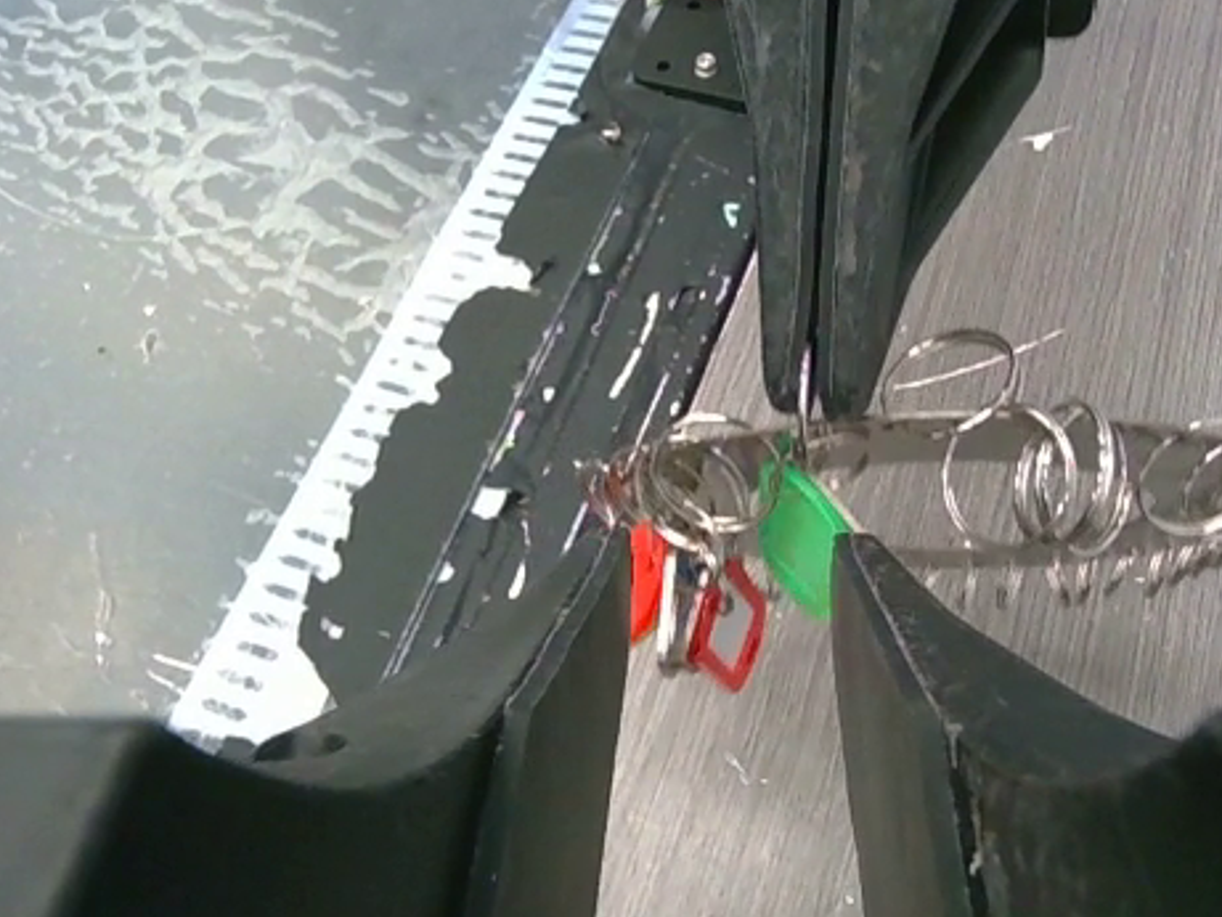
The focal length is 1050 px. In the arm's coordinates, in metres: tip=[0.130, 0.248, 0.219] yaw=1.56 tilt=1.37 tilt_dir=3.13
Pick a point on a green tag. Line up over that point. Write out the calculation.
Green tag: pixel (801, 526)
Spot straight below the gripper: (755, 795)
Offset right in the image: about 0.011 m
Offset up in the image: about 0.014 m
Image right, in the arm's axes = (cos(yaw), sin(yaw)) = (cos(1.56), sin(1.56)) = (0.011, 1.000)
Image up, in the arm's axes = (-sin(yaw), cos(yaw)) = (-1.000, 0.011)
Move = offset right * image right + offset up * image up = 0.011 * (0.011, 1.000) + 0.014 * (-1.000, 0.011) = (-0.014, 0.011) m
Goal = tip + move = (0.130, 0.248) + (-0.014, 0.011) = (0.116, 0.259) m
Distance to move = sqrt((-0.014)^2 + 0.011^2) = 0.018 m
Already lined up (within 0.02 m)? 0.018 < 0.02, so yes
